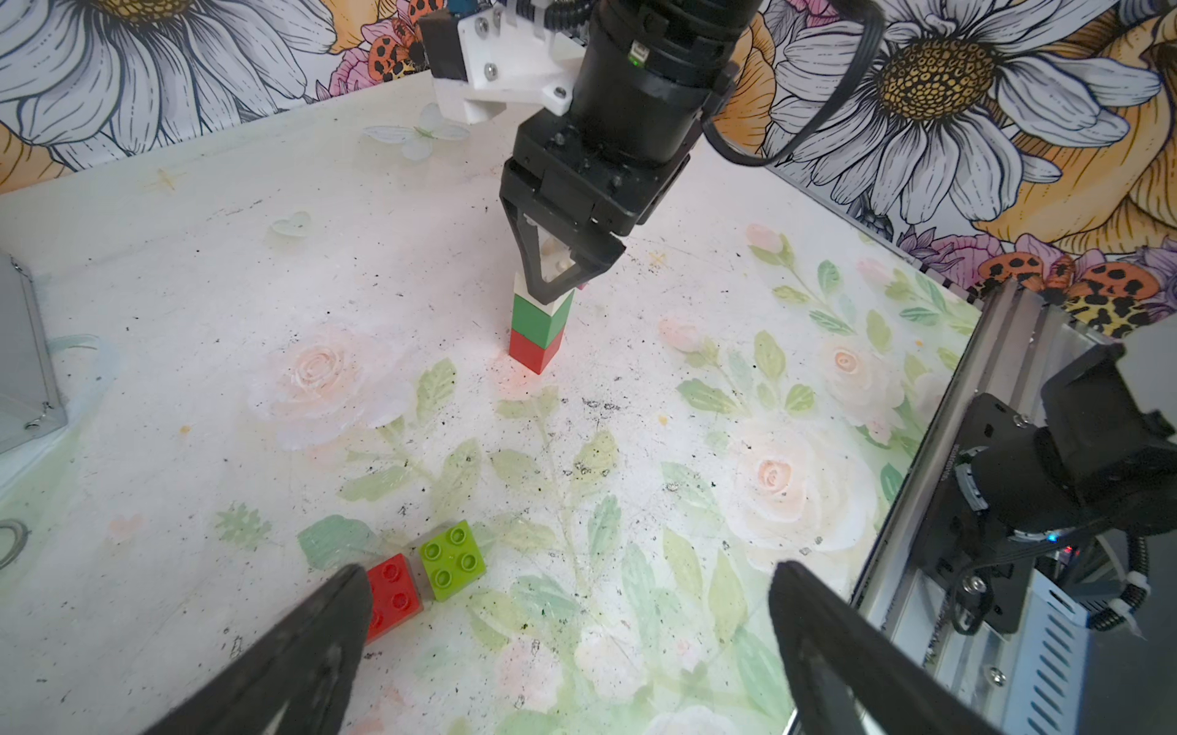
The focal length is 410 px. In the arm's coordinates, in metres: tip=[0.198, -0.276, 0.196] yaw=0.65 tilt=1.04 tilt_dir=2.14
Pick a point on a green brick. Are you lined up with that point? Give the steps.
Green brick: at (451, 557)
Spot straight below the gripper: (537, 617)
Offset right in the picture: about -0.053 m
Offset up in the picture: about 0.028 m
Picture right, in the arm's axes = (cos(yaw), sin(yaw)) = (cos(0.65), sin(0.65)) = (0.796, 0.605)
Picture up, in the arm's axes = (-sin(yaw), cos(yaw)) = (-0.605, 0.796)
Move = offset right * picture right + offset up * picture up = -0.053 * (0.796, 0.605) + 0.028 * (-0.605, 0.796) = (-0.059, -0.010) m
Goal = tip + move = (0.198, -0.276) + (-0.059, -0.010) = (0.139, -0.286) m
Length of the move = sqrt((-0.059)^2 + (-0.010)^2) = 0.060 m
Lined up (within 0.02 m)? 0.060 >= 0.02, so no
